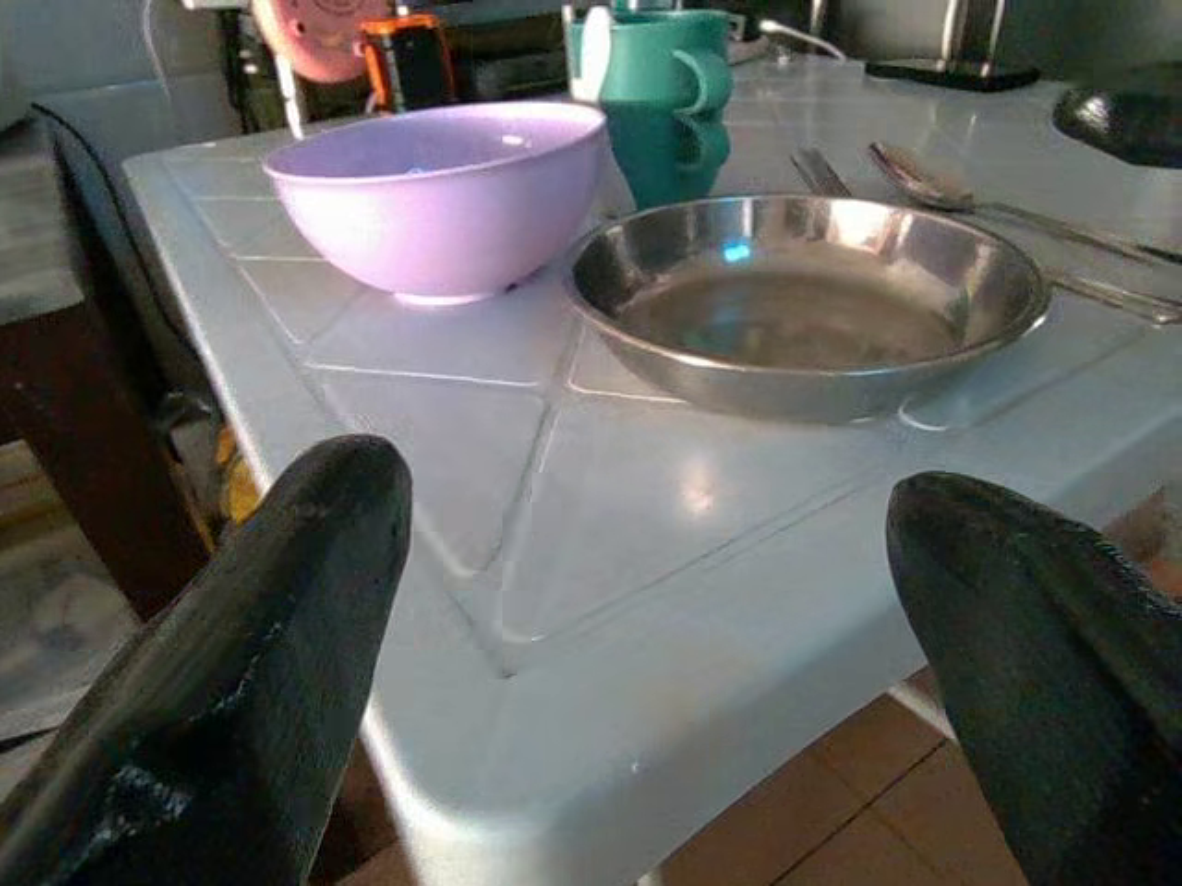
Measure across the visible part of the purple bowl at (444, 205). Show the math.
Physical span ~ 11.7 cm
Edge pixels: (299, 230), (594, 181)
Span in the image = sqrt((594 - 299)**2 + (230 - 181)**2) = 299 px
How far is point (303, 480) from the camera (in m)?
0.080
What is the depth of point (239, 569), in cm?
6.7
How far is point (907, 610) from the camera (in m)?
0.097
